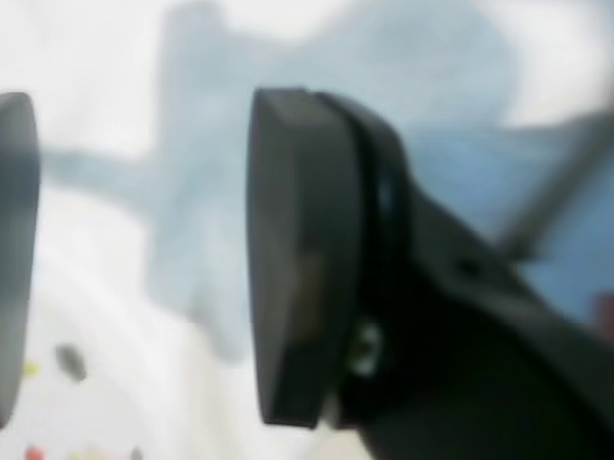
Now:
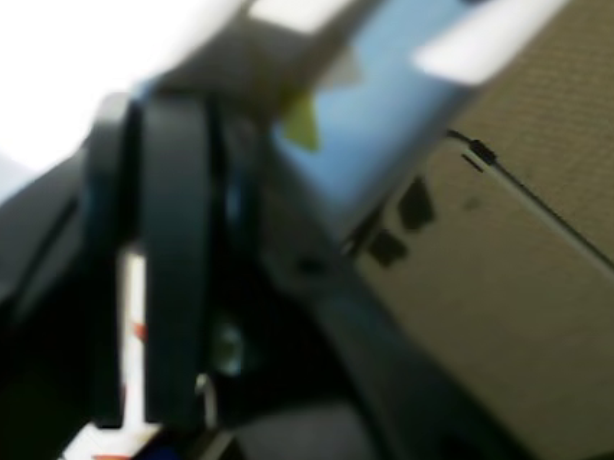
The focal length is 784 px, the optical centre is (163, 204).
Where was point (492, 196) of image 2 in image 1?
out of view
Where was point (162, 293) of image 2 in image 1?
moved
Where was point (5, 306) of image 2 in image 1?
on the gripper
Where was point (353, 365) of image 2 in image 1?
on the gripper
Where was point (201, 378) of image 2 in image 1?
on the gripper
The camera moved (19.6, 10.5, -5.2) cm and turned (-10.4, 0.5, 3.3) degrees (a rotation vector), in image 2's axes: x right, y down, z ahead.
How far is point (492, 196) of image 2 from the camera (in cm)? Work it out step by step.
Match in image 1: out of view, so can't triangulate
Estimated depth ≈ 92.8 cm
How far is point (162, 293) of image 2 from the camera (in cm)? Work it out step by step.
Match in image 1: it moved, so can't triangulate
Estimated depth ≈ 9.1 cm
